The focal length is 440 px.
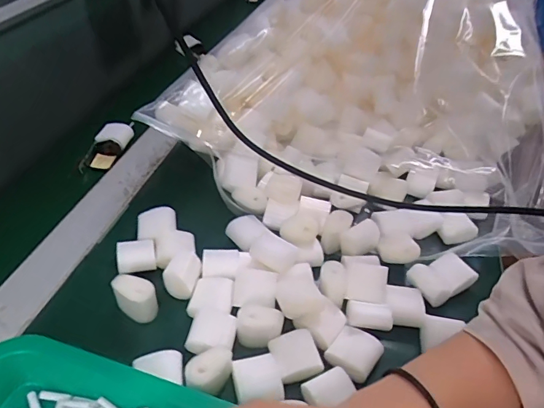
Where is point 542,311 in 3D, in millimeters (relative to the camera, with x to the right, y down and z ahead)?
(192, 76, 310)

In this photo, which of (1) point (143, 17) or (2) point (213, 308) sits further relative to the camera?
(1) point (143, 17)

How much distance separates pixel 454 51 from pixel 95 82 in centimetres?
117.5

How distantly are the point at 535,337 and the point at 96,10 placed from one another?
1.274 metres

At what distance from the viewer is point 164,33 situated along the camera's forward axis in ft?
4.712

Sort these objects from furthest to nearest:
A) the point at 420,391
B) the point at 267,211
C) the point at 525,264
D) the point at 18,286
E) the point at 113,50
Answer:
the point at 113,50
the point at 267,211
the point at 18,286
the point at 525,264
the point at 420,391

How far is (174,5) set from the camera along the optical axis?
53.23 inches

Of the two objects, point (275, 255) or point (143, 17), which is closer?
point (275, 255)

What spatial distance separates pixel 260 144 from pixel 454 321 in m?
0.270

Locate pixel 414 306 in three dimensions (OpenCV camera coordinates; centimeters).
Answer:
(12.6, 9.0, 38.7)

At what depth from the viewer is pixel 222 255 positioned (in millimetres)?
416

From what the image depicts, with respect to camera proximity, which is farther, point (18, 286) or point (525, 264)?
point (18, 286)

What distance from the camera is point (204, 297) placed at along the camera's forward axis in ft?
1.242

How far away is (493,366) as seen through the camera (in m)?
0.292

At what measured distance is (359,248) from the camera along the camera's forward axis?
0.447m

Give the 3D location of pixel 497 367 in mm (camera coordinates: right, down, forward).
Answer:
(150, 109, 291)

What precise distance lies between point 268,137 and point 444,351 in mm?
297

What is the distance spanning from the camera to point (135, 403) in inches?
12.10

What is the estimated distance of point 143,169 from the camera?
0.519 metres

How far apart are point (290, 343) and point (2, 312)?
24.4cm

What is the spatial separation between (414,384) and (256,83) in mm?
385

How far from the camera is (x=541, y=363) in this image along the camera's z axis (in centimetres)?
28.6

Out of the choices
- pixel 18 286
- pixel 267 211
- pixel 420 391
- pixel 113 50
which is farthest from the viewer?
pixel 113 50
